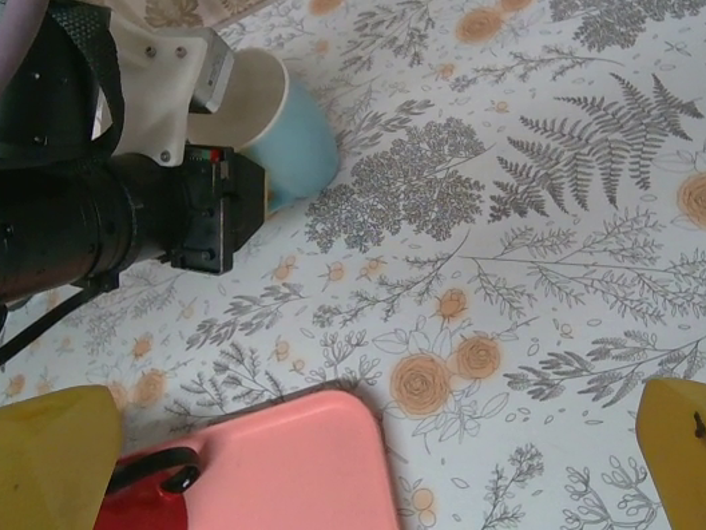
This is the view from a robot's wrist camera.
### Seen from the wrist camera, if the gripper carried a box over to the red mug, which way would the gripper move, left or right?
Options: right | left
left

### Where should a robot be, left or right of the red mug, to pull it away from the side edge of the picture it's nearest?
Options: right | left
right

